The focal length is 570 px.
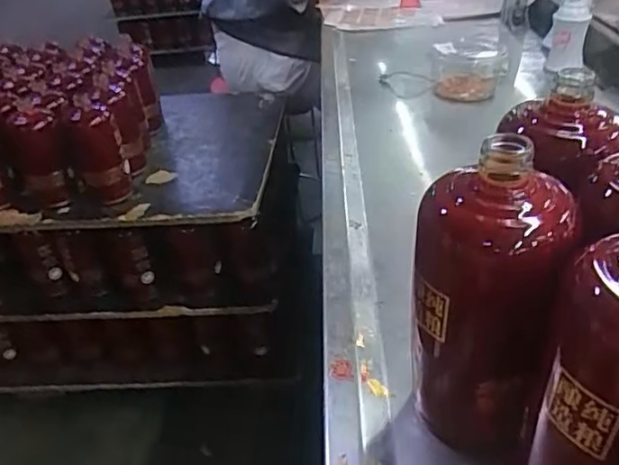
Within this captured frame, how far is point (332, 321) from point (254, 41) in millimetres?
1200

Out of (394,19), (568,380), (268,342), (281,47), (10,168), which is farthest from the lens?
(281,47)

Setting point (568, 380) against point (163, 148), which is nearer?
point (568, 380)

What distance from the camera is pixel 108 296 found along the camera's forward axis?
1.121 m

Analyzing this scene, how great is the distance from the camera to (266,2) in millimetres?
1406

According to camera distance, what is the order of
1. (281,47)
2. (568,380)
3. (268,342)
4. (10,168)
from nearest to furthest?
(568,380) → (10,168) → (268,342) → (281,47)

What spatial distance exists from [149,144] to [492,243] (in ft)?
3.345

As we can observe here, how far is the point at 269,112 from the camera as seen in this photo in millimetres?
1323

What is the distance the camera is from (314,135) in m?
2.048

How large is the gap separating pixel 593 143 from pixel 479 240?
5.02 inches

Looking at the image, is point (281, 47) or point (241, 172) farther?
point (281, 47)

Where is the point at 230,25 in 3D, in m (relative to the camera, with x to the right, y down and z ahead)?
(-0.205, -0.536, 1.500)

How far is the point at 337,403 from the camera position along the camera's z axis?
394 mm

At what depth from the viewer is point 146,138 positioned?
47.33 inches

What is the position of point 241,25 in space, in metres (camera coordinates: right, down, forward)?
(-0.175, -0.530, 1.484)

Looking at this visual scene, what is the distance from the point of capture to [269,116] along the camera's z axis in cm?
130.2

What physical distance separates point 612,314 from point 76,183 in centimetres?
95.4

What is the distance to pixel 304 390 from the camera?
1.174 metres

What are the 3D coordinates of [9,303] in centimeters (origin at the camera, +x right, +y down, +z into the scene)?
(-59.1, 13.9, 113.7)

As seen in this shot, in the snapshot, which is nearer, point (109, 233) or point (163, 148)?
point (109, 233)

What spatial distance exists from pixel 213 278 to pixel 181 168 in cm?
23.7

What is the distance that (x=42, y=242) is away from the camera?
1095 mm

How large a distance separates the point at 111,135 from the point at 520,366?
2.753ft
